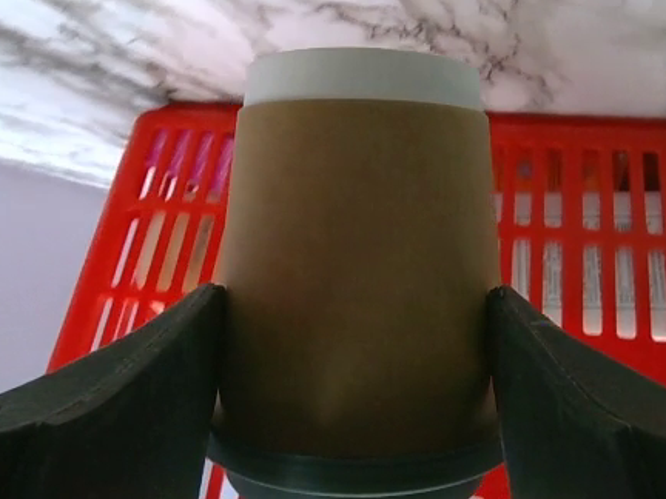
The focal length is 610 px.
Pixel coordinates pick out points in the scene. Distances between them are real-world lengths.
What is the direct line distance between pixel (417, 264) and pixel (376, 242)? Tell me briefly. Around 9 millimeters.
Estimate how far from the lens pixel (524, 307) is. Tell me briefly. Around 117 millimeters.
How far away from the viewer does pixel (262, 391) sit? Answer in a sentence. Its depth is about 124 millimeters.
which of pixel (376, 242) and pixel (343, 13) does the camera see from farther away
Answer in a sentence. Pixel (343, 13) is further away.
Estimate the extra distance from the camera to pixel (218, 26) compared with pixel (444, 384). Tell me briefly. 140 millimeters behind.
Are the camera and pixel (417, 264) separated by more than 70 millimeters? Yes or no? yes
